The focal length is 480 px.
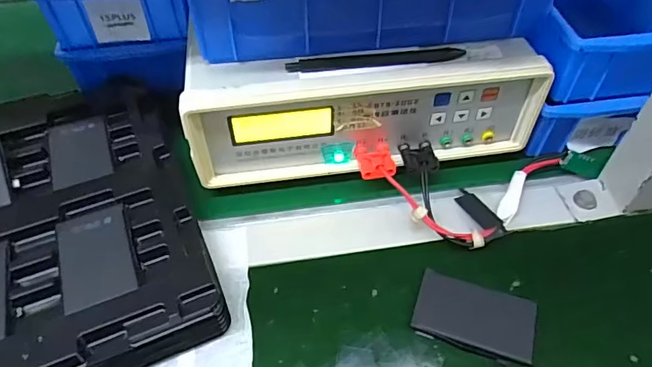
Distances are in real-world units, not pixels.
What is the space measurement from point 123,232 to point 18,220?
0.274ft

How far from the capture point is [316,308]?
1.161 feet

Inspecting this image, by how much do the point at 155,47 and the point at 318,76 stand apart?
0.194 meters

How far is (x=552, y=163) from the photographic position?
1.395 ft

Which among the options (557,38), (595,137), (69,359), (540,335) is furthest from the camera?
(595,137)

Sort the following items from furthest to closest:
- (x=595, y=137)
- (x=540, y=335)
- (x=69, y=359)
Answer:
1. (x=595, y=137)
2. (x=540, y=335)
3. (x=69, y=359)

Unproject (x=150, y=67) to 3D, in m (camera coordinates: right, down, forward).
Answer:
(-0.171, -0.114, 0.473)

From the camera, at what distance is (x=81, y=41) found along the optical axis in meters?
0.450

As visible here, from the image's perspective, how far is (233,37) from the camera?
1.181ft

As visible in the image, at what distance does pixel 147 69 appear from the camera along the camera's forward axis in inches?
18.63

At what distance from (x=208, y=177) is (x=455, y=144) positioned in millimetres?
213

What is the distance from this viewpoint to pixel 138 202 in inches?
14.54

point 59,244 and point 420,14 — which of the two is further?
point 420,14

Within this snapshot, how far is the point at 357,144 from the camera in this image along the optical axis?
0.410 metres

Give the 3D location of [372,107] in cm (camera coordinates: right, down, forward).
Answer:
(3.6, -6.0, 38.0)

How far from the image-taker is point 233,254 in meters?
0.379

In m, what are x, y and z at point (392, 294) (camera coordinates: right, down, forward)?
(0.049, 0.082, 0.358)

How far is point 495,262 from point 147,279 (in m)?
0.255

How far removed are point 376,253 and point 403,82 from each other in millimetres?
134

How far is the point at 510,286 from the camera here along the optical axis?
1.191 feet

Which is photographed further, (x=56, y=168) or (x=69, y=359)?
(x=56, y=168)

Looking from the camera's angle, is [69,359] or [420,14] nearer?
[69,359]

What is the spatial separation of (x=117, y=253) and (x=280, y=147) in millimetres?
146
